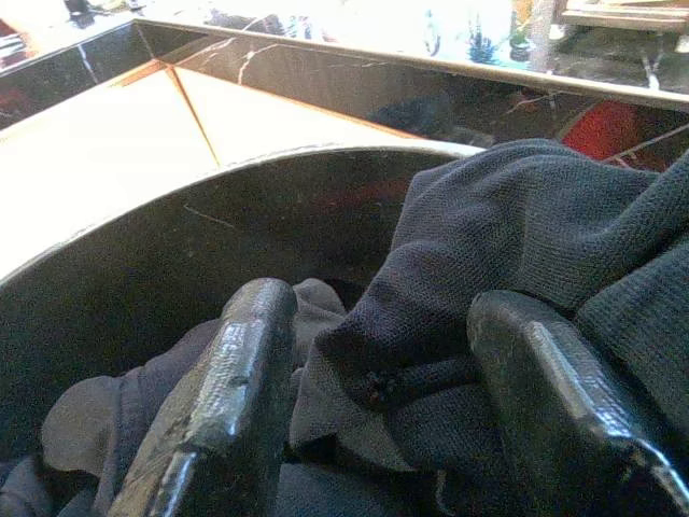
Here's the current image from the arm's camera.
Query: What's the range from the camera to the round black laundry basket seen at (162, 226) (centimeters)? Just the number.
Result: 21.5
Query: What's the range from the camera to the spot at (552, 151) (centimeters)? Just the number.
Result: 11.3
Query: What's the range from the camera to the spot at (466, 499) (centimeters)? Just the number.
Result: 9.4
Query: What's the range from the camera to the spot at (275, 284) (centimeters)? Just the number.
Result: 10.1
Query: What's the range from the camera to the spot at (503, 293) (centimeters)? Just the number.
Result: 9.7
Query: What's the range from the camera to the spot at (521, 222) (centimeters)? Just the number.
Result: 10.0
